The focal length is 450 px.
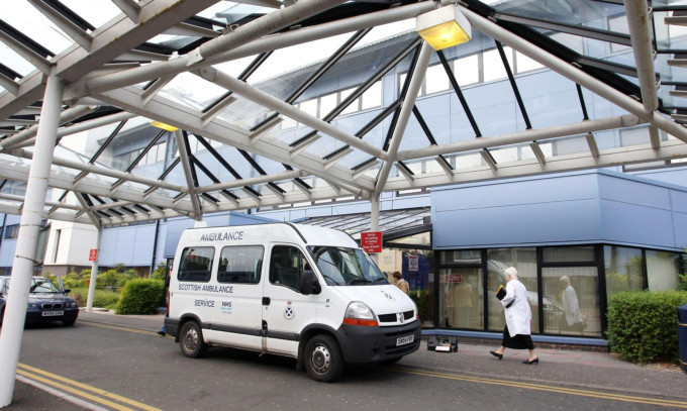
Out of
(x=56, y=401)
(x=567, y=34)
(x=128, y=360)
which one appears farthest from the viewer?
(x=128, y=360)

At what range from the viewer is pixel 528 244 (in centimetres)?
1152

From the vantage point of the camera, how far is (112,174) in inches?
504

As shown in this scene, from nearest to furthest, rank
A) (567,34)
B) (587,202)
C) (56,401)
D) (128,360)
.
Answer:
(56,401)
(567,34)
(128,360)
(587,202)

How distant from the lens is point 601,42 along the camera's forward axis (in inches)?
275

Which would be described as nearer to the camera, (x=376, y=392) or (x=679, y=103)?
(x=376, y=392)

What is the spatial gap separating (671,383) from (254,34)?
790cm

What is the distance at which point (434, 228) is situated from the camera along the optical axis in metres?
12.9

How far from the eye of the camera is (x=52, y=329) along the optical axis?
501 inches

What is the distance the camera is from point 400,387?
6574mm

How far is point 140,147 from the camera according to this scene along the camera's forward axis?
13.2 meters

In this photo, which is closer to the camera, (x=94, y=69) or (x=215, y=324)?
(x=94, y=69)

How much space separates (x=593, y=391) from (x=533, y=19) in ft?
18.5

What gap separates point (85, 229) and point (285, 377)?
33.0 metres

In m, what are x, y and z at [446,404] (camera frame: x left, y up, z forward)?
(-1.30, -2.53, 5.70)

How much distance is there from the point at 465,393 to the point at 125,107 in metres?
7.47

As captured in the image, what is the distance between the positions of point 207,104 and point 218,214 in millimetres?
10495

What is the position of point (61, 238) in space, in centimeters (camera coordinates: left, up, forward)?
(2165, -256, 3434)

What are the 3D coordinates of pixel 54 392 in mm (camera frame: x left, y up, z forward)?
(3811, -2461, 5898)

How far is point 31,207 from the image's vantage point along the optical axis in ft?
18.9

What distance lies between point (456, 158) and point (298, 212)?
14.5 metres

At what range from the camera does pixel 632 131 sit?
9.55m

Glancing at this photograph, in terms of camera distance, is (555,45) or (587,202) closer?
(555,45)
